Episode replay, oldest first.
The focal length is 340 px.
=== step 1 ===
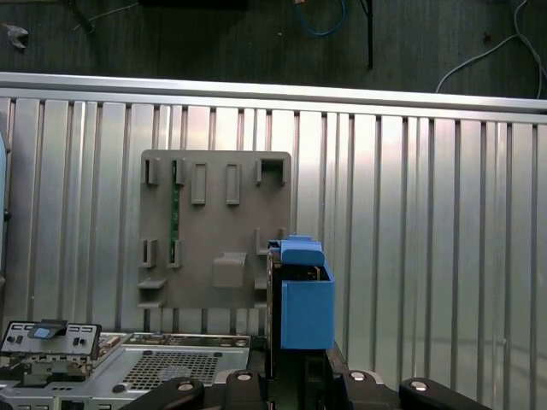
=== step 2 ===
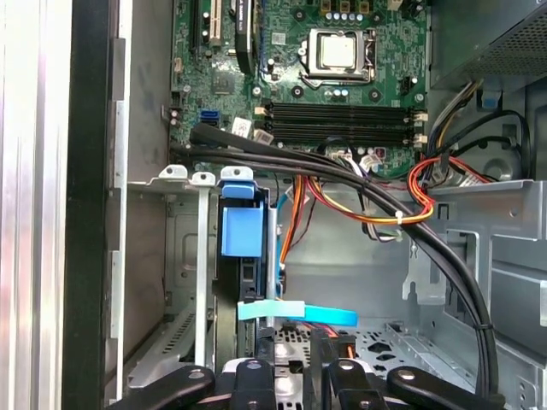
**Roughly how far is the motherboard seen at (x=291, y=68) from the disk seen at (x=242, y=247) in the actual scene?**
8.4 inches.

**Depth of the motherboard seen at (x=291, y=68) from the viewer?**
12.7 inches.

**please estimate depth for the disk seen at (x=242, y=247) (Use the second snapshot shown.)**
7.1 inches.

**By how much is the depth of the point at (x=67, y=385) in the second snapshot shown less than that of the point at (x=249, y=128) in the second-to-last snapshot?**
12.5 inches.

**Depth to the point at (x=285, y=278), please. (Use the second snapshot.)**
13.1 inches.

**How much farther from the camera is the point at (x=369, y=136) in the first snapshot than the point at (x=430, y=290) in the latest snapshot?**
8.1 inches.

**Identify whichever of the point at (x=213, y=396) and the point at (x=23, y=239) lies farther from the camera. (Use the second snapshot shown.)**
The point at (x=23, y=239).

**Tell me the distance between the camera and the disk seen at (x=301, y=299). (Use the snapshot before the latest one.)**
4.6 inches.

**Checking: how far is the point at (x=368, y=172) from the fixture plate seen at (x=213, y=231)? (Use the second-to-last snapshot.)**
9.3 inches.

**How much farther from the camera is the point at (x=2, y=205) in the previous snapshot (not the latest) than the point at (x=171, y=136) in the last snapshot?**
4.1 inches.

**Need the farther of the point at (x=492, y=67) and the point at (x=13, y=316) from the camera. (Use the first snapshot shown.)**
The point at (x=492, y=67).

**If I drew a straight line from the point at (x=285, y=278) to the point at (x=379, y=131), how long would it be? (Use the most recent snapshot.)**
6.6 inches.

